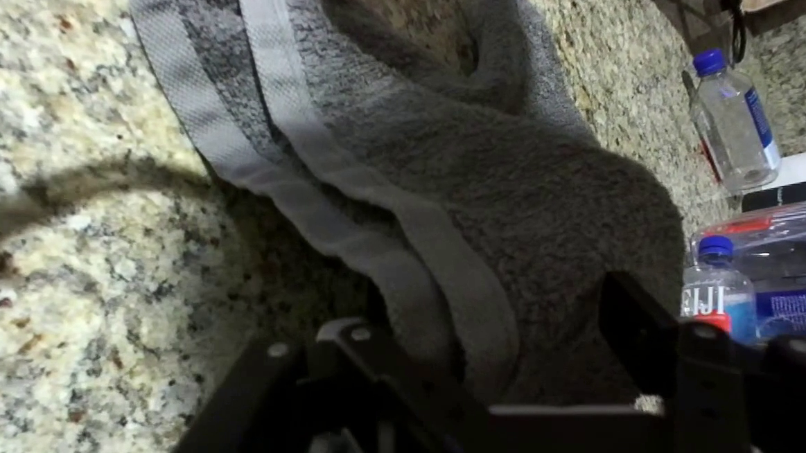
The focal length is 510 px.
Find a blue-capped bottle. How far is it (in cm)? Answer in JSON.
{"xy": [729, 116], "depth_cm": 61.3}
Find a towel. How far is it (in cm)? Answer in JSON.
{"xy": [436, 172], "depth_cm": 18.1}
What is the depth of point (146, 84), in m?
0.209
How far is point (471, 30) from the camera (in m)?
0.352
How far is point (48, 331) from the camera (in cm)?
17.4
